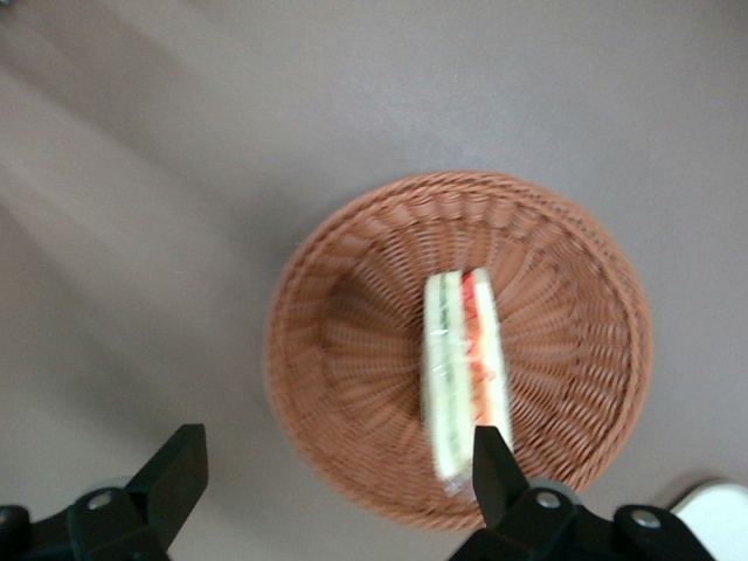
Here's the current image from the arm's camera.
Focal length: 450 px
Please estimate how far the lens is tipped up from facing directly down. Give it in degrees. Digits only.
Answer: 12
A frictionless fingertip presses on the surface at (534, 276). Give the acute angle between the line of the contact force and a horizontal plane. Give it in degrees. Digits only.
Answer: 87
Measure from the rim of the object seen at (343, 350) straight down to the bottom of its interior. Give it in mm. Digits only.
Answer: 47
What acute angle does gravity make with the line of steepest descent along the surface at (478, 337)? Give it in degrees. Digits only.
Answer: 49
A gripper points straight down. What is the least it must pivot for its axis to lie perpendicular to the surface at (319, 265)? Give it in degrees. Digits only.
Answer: 59
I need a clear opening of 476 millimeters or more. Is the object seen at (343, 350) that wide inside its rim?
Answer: no
